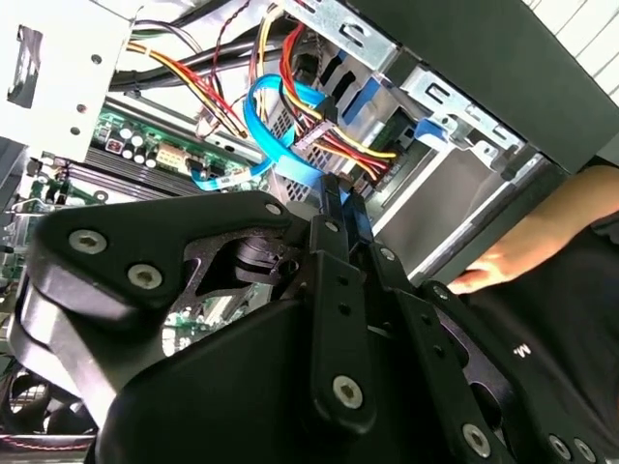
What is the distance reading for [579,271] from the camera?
0.578 m

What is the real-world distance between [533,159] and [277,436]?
0.200 m

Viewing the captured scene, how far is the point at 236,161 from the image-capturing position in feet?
1.095

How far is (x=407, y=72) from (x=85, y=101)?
122mm

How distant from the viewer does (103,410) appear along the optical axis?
63mm

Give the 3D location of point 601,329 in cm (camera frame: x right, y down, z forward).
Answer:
(42.3, 14.3, 54.6)

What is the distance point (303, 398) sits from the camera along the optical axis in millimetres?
64

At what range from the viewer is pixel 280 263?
0.115m

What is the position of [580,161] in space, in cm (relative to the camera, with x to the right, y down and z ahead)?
(14.4, -3.6, 20.0)

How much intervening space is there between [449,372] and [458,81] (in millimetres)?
121

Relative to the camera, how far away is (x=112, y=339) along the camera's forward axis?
0.068 m

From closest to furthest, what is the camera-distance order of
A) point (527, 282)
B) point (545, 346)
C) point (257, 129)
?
point (257, 129) < point (545, 346) < point (527, 282)

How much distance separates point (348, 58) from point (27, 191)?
0.275 metres

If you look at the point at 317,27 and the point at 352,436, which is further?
the point at 317,27

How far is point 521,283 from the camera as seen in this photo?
61.6 cm

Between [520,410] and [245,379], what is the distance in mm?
66

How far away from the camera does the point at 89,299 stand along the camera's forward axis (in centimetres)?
6.6

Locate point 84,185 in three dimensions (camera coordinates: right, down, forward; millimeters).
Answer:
(-186, -38, 316)

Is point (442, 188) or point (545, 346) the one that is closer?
point (442, 188)

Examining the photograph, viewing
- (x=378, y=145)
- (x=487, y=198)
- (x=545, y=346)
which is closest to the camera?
(x=378, y=145)

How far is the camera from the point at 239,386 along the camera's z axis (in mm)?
65

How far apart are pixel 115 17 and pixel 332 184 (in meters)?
0.093

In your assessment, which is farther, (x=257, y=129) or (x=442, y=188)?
(x=442, y=188)
